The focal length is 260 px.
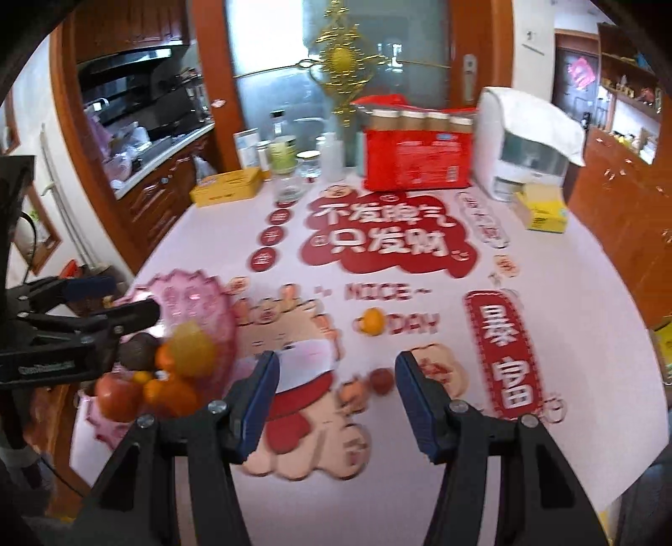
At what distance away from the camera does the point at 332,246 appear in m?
0.449

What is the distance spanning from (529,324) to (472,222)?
260 millimetres

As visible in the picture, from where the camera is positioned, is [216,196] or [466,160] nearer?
[466,160]

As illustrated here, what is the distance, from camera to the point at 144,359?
0.873 ft

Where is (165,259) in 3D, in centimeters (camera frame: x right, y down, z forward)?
(-37.7, -6.5, 47.1)

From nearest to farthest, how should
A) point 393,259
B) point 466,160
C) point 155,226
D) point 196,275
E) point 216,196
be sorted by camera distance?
1. point 196,275
2. point 393,259
3. point 466,160
4. point 216,196
5. point 155,226

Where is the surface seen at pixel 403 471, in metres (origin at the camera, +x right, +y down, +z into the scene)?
(0.069, 0.190, 0.211)

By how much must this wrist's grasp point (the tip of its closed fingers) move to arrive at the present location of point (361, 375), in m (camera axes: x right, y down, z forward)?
(0.028, 0.065, 0.161)

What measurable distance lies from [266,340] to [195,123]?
2178 mm

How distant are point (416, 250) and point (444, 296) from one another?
0.107 meters

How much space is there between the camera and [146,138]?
1.110 m

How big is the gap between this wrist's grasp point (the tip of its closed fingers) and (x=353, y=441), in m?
0.168

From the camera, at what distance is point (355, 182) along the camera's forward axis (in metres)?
0.617

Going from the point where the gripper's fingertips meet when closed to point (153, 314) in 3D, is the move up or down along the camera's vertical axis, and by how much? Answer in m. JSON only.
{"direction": "up", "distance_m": 0.021}

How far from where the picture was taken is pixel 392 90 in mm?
534

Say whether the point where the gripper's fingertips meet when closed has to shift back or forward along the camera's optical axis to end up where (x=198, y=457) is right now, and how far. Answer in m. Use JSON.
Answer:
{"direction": "back", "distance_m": 0.077}

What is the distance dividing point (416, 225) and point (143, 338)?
0.507m

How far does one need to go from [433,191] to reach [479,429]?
0.617 m

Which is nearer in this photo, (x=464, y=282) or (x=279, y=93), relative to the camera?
(x=464, y=282)

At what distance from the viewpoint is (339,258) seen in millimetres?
427

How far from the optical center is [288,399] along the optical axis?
0.275m

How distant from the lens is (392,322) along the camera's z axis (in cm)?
33.6

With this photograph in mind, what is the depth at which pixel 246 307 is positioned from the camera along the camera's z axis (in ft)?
1.213

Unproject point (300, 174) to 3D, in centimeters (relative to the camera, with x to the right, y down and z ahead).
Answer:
(-9.4, -29.3, 60.3)

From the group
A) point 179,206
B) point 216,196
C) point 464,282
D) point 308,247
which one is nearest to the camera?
point 464,282

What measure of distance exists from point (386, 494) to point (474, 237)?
45.6 cm

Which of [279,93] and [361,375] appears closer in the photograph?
[361,375]
